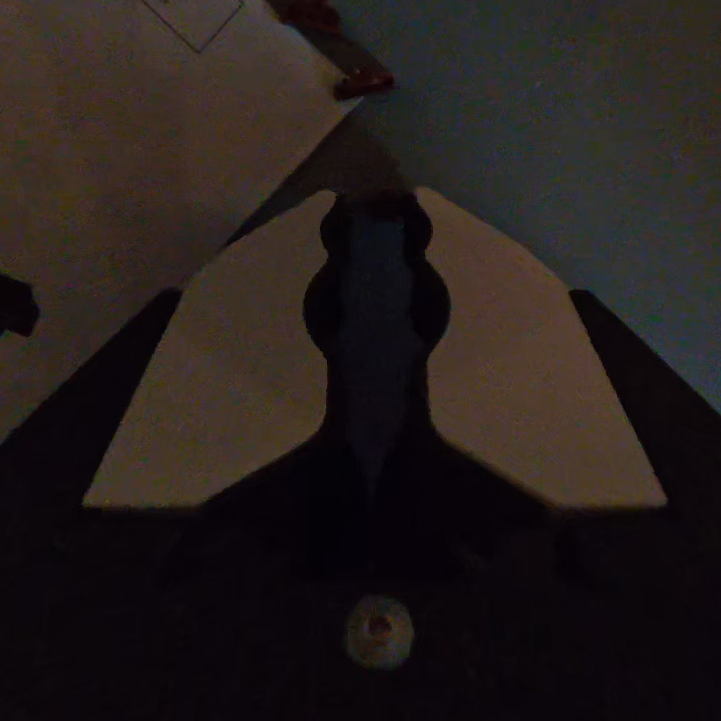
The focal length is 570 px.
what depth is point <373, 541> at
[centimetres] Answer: 16.3 cm.
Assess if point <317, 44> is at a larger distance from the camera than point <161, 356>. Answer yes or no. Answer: Yes.
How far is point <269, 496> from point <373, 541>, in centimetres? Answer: 9.7 cm.
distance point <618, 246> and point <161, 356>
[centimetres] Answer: 11.3 cm.
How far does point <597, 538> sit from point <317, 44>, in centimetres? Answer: 12.4 cm.
